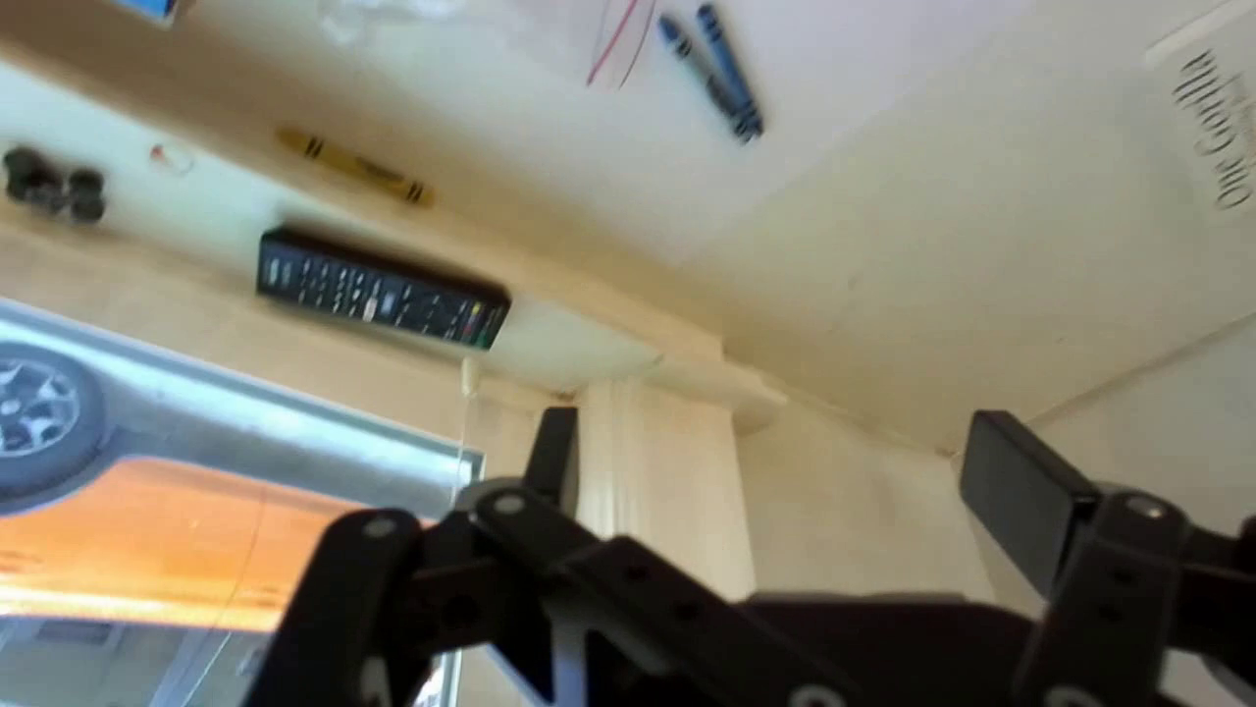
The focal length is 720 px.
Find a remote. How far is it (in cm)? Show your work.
Location: (382, 294)
Edge pixels: (258, 258), (502, 324)
Apparent size = √((502 − 258)² + (324 − 258)²) = 253 px
Physical size ≈ 13.3 cm
Depth = focal length × physical size / apparent size = 720 × 13.3 / 253 = 37.8 cm
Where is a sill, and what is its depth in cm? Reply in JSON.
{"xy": [575, 340], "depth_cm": 46.2}
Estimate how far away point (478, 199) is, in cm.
44.6
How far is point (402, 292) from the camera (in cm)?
39.9
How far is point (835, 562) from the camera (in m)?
0.561
